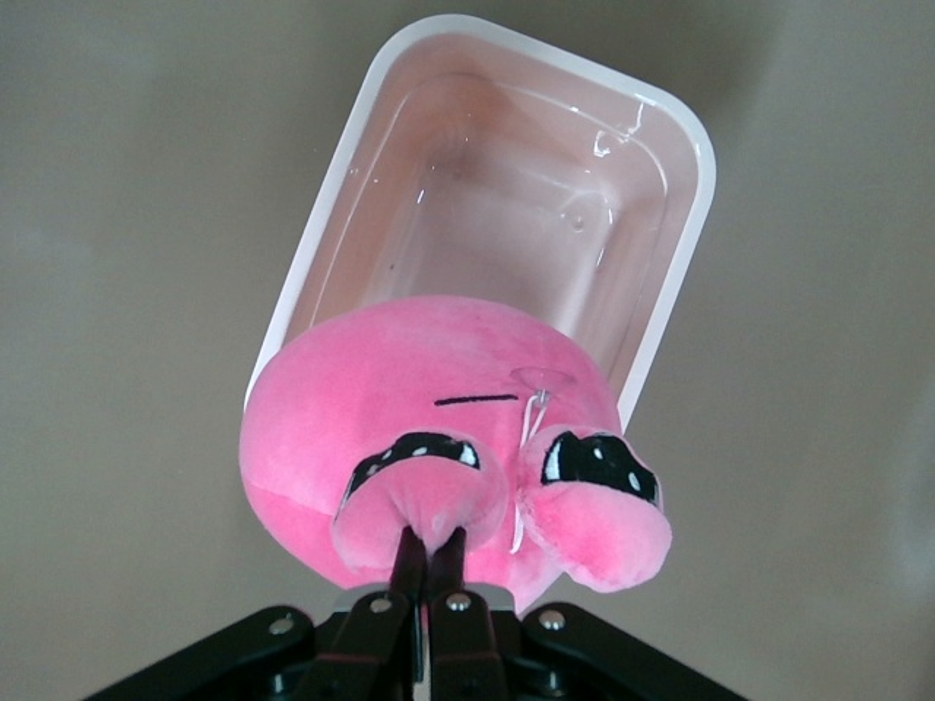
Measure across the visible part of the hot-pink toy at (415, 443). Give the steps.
Actual span ≈ 15.2 cm
Edges: (242, 422), (651, 473)
Apparent span = √((651 - 242)² + (473 - 422)²) = 412 px
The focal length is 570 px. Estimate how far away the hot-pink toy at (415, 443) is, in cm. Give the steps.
Distance from the camera = focal length × actual span / apparent span = 570 × 15.2 / 412 = 21.0 cm
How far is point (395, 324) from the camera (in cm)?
22.7
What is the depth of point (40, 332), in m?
0.498
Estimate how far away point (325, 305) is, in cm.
40.4
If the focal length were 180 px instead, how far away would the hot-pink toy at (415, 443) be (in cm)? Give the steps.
Distance from the camera = focal length × actual span / apparent span = 180 × 15.2 / 412 = 6.6 cm
